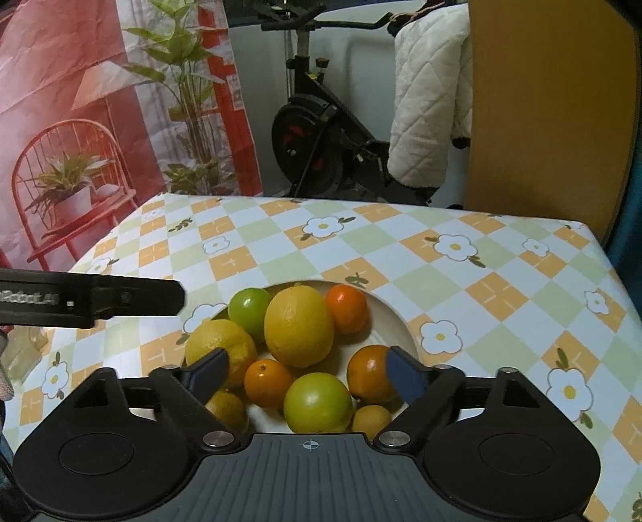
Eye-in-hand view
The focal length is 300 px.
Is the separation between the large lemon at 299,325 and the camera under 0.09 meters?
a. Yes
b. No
b. No
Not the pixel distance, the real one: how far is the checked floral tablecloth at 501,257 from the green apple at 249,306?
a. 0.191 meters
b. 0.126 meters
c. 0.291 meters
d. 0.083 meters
c. 0.291 meters
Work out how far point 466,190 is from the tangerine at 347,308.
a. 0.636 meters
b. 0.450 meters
b. 0.450 meters
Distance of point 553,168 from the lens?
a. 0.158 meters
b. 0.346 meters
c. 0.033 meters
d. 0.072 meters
b. 0.346 meters
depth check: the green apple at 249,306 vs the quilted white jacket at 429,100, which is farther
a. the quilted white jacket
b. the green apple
a. the quilted white jacket
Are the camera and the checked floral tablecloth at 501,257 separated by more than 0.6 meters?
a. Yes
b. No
b. No
